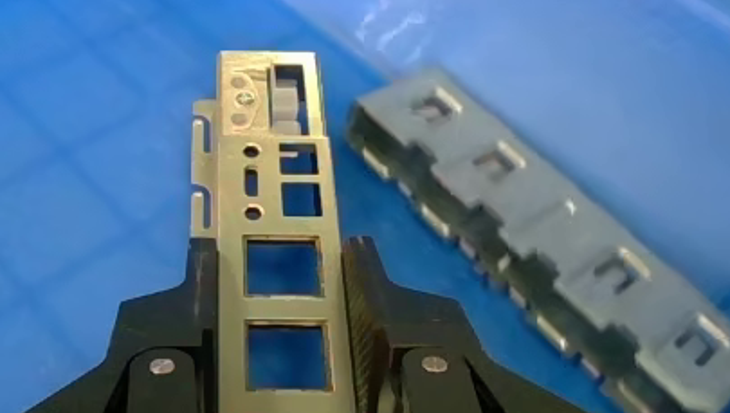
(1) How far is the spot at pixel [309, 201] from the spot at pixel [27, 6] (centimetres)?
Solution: 11.8 centimetres
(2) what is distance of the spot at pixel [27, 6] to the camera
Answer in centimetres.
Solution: 23.5 centimetres
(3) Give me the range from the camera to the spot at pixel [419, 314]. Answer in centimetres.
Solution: 13.9 centimetres
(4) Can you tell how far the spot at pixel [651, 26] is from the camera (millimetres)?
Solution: 195 millimetres
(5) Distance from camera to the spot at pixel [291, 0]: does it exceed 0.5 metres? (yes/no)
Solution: no
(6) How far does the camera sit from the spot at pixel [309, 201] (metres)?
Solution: 0.191 metres
